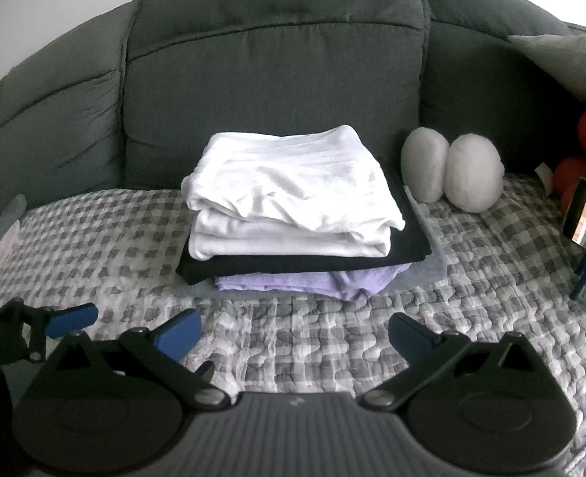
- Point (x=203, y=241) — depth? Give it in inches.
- 9.8 inches
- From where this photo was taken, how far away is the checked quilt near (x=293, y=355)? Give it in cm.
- 23.9 centimeters
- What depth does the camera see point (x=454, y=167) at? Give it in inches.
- 13.1 inches
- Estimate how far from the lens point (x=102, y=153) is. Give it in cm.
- 50.8 centimeters
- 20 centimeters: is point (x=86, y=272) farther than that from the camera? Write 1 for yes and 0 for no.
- 1
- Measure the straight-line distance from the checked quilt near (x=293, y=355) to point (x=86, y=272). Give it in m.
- 0.313 meters
